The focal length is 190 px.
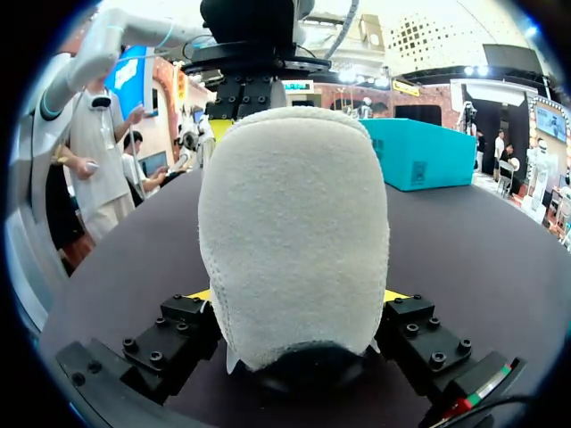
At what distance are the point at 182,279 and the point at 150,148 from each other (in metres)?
4.084

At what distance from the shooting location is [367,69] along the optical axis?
173.58 inches

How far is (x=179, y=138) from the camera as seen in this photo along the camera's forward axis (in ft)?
10.664

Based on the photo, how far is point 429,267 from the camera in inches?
5.80

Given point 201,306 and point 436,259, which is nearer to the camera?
point 201,306

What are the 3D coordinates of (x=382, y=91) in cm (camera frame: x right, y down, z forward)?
(271.7, -414.1, 460.2)

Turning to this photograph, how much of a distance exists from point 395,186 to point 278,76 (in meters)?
0.308

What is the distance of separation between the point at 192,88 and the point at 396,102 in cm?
628.0

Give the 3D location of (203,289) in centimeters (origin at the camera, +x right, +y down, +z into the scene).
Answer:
(-8.6, 6.4, 14.7)

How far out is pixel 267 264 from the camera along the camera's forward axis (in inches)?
2.06

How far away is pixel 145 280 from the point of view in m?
0.151

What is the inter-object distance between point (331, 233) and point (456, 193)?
0.429 meters

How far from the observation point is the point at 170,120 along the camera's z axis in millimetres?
3161

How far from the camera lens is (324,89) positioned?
16.784ft

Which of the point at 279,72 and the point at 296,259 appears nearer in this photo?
the point at 296,259

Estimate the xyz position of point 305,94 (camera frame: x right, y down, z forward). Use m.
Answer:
(0.250, -4.289, 5.410)

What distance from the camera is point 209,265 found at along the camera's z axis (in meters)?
0.056

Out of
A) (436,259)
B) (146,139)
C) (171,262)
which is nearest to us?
(436,259)

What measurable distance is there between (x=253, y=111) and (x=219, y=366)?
0.582ft

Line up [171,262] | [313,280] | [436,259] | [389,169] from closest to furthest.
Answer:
1. [313,280]
2. [436,259]
3. [171,262]
4. [389,169]

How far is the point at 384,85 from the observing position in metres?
4.489

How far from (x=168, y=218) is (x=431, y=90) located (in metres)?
6.915

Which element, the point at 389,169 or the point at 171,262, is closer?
the point at 171,262
